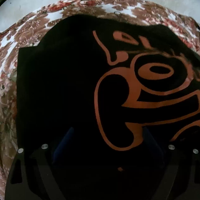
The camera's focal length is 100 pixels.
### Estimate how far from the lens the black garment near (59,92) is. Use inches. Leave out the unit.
5.2

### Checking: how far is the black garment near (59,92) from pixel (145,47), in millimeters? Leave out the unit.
155

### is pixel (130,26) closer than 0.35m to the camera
yes

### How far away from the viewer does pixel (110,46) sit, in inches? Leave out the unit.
5.3

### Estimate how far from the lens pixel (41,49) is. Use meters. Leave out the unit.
0.160

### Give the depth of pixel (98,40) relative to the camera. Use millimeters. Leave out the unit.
141

